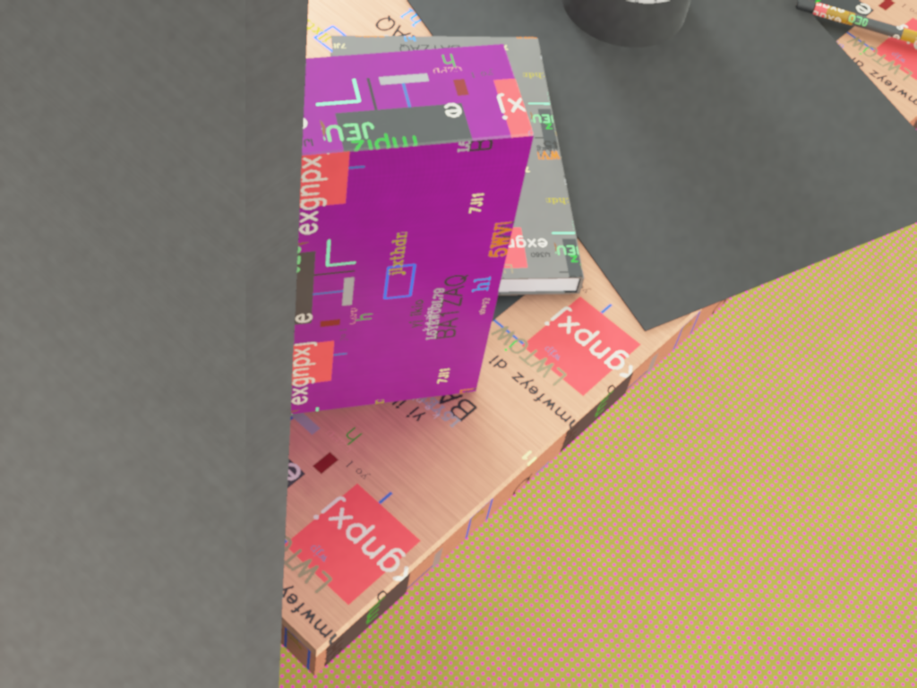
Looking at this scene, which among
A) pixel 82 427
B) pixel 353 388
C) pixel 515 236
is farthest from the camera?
pixel 515 236

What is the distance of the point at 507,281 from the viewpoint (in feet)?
2.866

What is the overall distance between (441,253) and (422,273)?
1.7 cm

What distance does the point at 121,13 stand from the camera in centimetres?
37.6

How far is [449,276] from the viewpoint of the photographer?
0.744 meters

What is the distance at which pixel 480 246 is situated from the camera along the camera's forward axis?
0.730 meters

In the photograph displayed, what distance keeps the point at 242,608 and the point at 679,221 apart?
1.459ft

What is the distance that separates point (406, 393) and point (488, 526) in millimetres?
1028

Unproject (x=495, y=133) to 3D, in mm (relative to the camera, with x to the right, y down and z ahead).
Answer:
(17, -94, 667)

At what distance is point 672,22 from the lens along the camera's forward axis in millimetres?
1012

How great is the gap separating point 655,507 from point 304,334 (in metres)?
1.183

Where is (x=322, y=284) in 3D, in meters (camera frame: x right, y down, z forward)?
(-0.066, -0.029, 0.727)

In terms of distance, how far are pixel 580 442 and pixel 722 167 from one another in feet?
3.239

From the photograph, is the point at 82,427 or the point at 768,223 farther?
the point at 768,223

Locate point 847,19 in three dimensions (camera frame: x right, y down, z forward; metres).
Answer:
(0.273, -0.228, 1.049)

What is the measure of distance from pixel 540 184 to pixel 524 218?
0.030 m

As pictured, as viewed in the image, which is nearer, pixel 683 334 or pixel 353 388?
pixel 353 388

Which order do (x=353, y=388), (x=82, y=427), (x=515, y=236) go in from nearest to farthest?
(x=82, y=427) < (x=353, y=388) < (x=515, y=236)

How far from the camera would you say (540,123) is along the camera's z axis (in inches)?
37.11

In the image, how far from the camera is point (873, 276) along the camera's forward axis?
2139 millimetres

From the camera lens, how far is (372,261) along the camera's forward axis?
0.720 metres

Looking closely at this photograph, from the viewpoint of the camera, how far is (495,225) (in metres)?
0.718

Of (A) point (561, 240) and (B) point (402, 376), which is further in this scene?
(A) point (561, 240)
